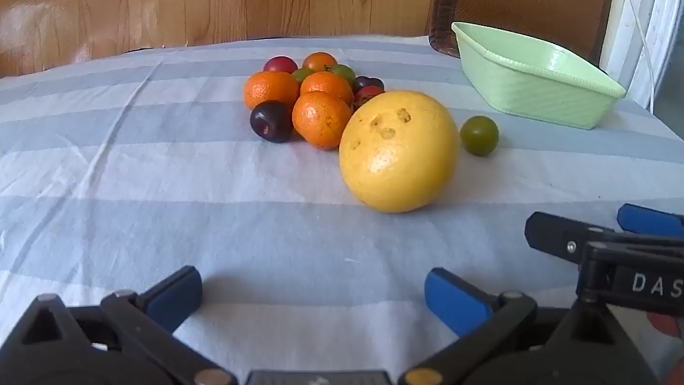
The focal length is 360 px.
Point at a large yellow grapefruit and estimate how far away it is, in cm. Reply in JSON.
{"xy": [398, 152], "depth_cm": 15.6}
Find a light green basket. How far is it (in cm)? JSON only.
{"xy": [528, 76], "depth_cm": 25.0}
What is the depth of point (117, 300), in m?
0.085
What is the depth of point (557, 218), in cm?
13.4
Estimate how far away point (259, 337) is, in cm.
13.1
